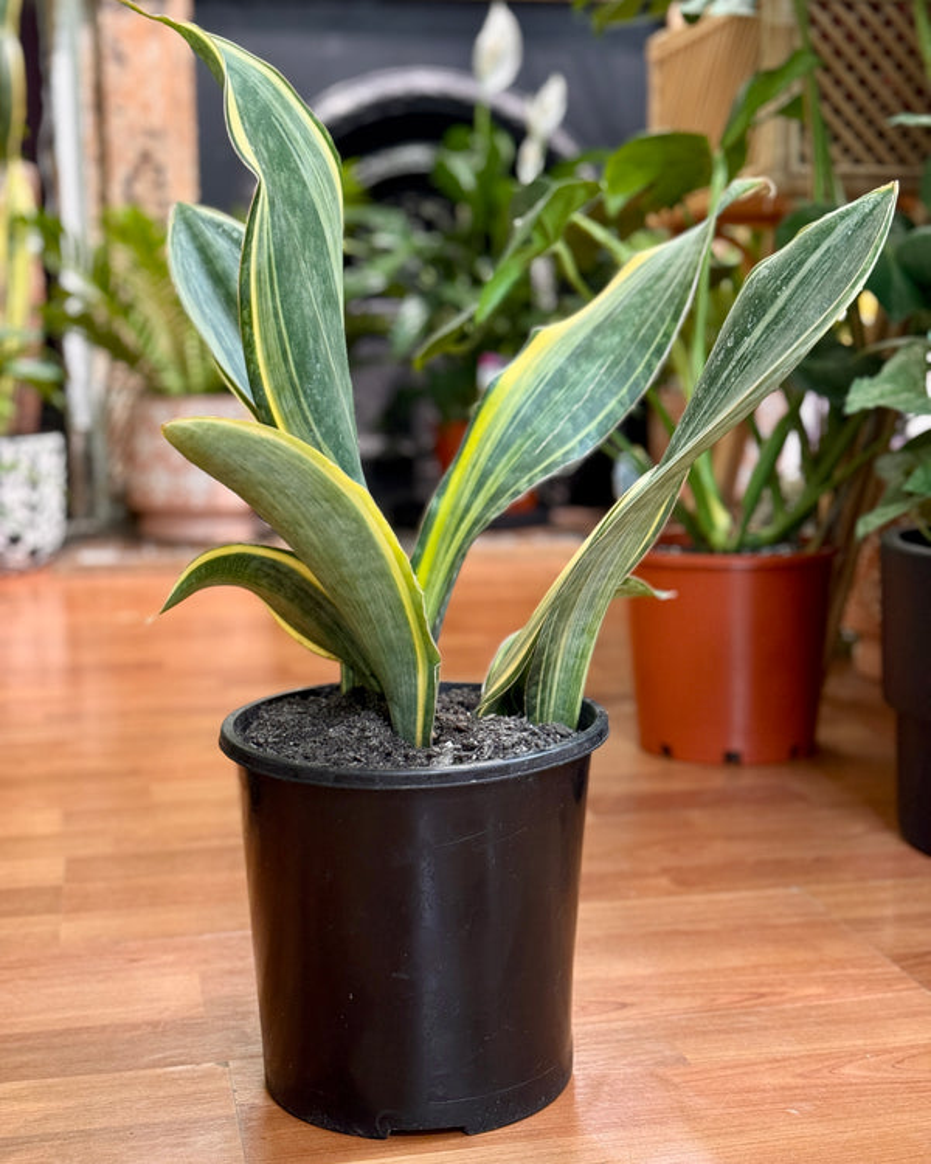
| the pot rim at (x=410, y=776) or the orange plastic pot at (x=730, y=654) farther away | orange plastic pot |
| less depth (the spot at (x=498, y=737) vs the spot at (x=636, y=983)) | spot at (x=498, y=737) |
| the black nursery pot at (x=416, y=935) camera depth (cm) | 105.2 |
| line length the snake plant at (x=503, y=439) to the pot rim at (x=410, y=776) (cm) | 19.8 |
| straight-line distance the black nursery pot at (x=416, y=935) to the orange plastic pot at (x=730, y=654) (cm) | 72.9 |
